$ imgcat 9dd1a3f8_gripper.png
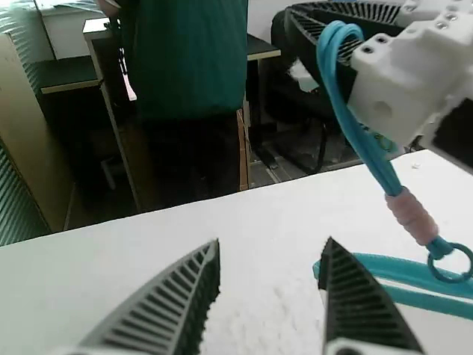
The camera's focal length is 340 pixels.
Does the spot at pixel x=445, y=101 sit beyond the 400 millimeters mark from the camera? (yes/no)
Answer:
no
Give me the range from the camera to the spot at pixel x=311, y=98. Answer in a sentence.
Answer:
From where the picture was taken, the spot at pixel x=311, y=98 is about 2258 millimeters away.
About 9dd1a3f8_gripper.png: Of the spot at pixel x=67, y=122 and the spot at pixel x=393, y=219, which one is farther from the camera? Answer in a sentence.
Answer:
Of the two, the spot at pixel x=393, y=219 and the spot at pixel x=67, y=122, the farther is the spot at pixel x=67, y=122.
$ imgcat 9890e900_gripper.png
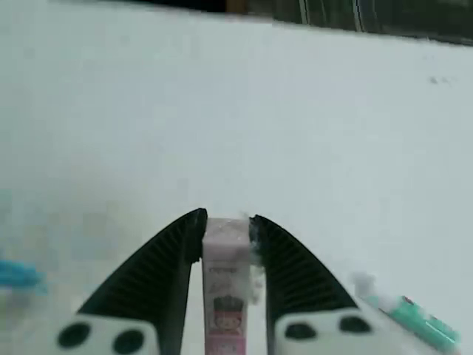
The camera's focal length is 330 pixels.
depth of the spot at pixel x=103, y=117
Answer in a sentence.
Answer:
The camera sees the spot at pixel x=103, y=117 at a depth of 352 millimeters.
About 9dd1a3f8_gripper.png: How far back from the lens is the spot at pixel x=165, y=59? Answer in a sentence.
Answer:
The camera is separated from the spot at pixel x=165, y=59 by 1082 millimeters.
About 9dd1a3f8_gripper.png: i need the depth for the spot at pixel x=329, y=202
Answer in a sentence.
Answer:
The spot at pixel x=329, y=202 lies at roughly 632 millimeters from the camera.
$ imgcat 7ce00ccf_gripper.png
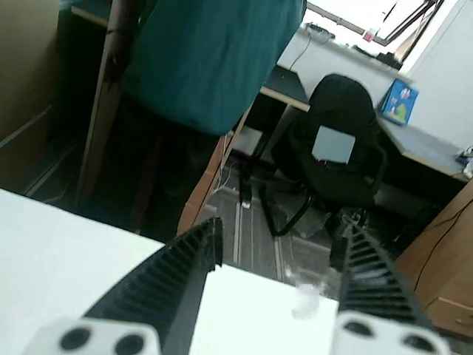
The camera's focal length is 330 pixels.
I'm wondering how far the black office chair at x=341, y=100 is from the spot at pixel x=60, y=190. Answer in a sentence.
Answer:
Going straight from the spot at pixel x=60, y=190 to the black office chair at x=341, y=100 covers 1812 millimeters.
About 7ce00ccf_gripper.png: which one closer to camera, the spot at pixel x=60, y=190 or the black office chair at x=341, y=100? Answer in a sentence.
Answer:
Between the spot at pixel x=60, y=190 and the black office chair at x=341, y=100, the one more in the foreground is the spot at pixel x=60, y=190.
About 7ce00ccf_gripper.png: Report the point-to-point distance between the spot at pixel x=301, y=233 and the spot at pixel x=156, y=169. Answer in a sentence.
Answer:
The distance from the spot at pixel x=301, y=233 to the spot at pixel x=156, y=169 is 1296 millimeters.
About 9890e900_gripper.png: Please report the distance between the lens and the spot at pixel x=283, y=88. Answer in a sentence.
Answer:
The spot at pixel x=283, y=88 has a depth from the camera of 396 millimeters.
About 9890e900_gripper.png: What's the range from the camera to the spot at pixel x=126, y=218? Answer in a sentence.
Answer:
The distance from the camera to the spot at pixel x=126, y=218 is 309 millimeters.
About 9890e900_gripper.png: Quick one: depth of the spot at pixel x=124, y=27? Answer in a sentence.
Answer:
In camera coordinates, the spot at pixel x=124, y=27 has a depth of 407 millimeters.
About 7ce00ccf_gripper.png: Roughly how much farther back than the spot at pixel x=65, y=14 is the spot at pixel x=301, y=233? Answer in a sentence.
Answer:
The depth gap between the spot at pixel x=65, y=14 and the farther spot at pixel x=301, y=233 is 814 millimeters.
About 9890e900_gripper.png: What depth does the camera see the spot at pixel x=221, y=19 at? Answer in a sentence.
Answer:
The estimated depth of the spot at pixel x=221, y=19 from the camera is 440 millimeters.
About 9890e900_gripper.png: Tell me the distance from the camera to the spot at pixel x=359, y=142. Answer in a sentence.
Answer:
The spot at pixel x=359, y=142 appears at a camera distance of 377 millimeters.
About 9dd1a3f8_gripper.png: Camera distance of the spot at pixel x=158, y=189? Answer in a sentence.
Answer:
Along the camera's viewing axis, the spot at pixel x=158, y=189 is 1460 millimeters out.
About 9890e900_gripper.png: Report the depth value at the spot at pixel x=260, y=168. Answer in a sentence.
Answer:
From the lens, the spot at pixel x=260, y=168 is about 348 millimeters away.
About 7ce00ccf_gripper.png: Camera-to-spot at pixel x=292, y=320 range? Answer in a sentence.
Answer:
Measured from the camera, the spot at pixel x=292, y=320 is 576 millimeters away.
